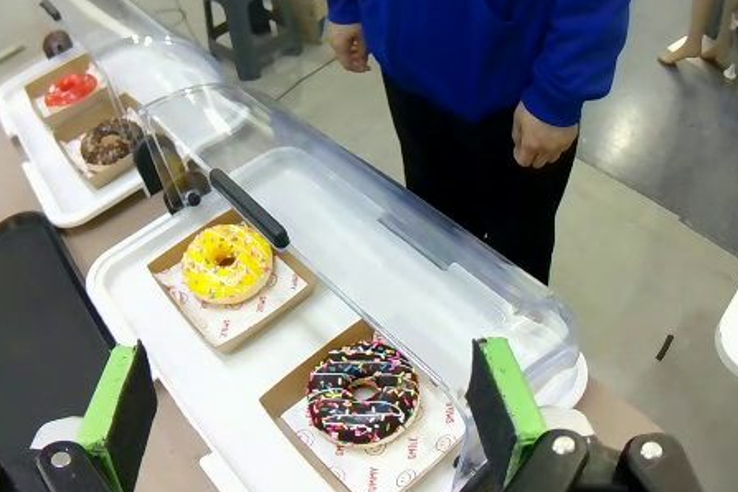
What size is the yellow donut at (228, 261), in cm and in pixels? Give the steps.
Actual size ≈ 9.5 cm
Edge pixels: (182, 264), (273, 264)
Apparent size = 273 - 182 = 91 px
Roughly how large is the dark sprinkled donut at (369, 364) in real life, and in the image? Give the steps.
Actual size ≈ 9.1 cm
Edge pixels: (307, 393), (418, 393)
Apparent size = 418 - 307 = 111 px
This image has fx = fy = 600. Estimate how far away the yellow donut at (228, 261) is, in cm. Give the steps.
Distance from the camera = focal length · actual size / apparent size = 600 · 9.5 / 91 = 62.6 cm
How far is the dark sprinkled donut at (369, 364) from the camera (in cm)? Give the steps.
Distance from the camera = focal length · actual size / apparent size = 600 · 9.1 / 111 = 49.2 cm
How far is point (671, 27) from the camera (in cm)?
245.5
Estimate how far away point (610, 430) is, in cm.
44.2
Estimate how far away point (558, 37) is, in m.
0.666
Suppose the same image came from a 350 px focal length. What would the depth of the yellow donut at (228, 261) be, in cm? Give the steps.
Distance from the camera = focal length · actual size / apparent size = 350 · 9.5 / 91 = 36.5 cm
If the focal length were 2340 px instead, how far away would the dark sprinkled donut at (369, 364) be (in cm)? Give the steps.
Distance from the camera = focal length · actual size / apparent size = 2340 · 9.1 / 111 = 191.8 cm
